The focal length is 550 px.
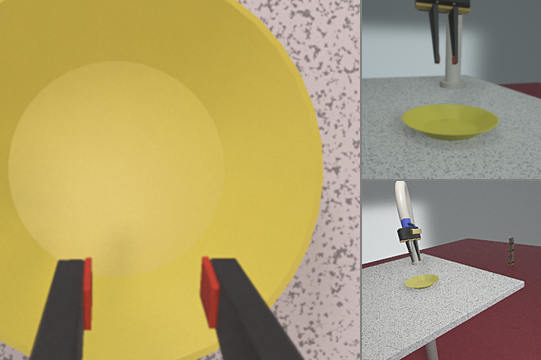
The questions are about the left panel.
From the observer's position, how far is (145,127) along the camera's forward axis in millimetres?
257

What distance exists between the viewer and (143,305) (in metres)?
0.246

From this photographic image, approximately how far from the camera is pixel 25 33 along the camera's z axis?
239mm

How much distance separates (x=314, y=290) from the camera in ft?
0.888

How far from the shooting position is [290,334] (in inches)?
10.53

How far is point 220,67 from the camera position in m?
0.258

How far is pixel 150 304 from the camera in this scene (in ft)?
0.809

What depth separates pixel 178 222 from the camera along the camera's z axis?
10.13 inches

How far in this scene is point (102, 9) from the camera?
246mm
